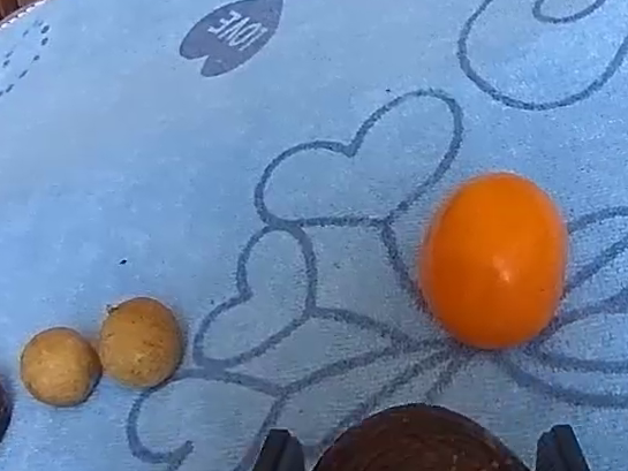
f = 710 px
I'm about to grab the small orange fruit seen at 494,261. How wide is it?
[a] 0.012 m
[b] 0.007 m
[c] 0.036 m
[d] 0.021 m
[c] 0.036 m
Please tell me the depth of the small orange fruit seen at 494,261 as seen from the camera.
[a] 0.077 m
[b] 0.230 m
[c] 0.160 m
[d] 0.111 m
[c] 0.160 m
